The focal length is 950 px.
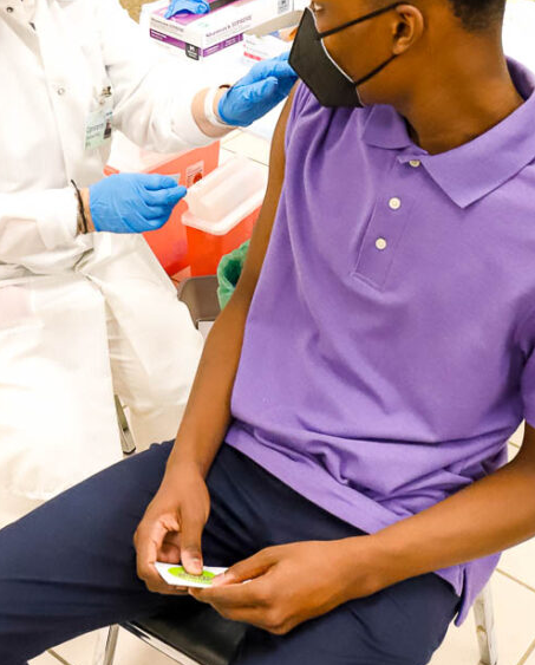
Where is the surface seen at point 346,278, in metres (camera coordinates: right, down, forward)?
(0.09, -0.06, 1.11)

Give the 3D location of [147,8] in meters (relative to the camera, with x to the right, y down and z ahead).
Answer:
(-0.24, -0.65, 1.90)

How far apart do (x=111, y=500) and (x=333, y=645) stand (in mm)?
331

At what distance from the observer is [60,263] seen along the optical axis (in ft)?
5.11

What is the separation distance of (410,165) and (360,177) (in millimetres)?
74

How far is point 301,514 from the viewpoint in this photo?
1143 millimetres

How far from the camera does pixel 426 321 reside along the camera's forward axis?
1057mm

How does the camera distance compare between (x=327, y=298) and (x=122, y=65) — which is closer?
(x=327, y=298)

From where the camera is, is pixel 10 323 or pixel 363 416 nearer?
pixel 363 416

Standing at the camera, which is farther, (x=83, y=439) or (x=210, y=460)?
(x=83, y=439)

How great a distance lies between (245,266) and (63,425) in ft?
1.27

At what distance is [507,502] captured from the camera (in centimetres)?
106

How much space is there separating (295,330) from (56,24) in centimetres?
68

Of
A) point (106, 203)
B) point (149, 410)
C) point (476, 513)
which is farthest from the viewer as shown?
point (149, 410)

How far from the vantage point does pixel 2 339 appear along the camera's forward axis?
4.83 feet

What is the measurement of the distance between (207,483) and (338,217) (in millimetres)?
375

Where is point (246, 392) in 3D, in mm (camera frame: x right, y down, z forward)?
(-28, 77, 1217)

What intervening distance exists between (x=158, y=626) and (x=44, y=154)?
30.1 inches

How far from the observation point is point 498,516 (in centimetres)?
105

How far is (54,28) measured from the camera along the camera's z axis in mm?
1492

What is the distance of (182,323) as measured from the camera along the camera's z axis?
1.68 meters

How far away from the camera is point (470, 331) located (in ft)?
3.37

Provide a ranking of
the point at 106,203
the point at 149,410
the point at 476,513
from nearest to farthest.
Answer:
1. the point at 476,513
2. the point at 106,203
3. the point at 149,410
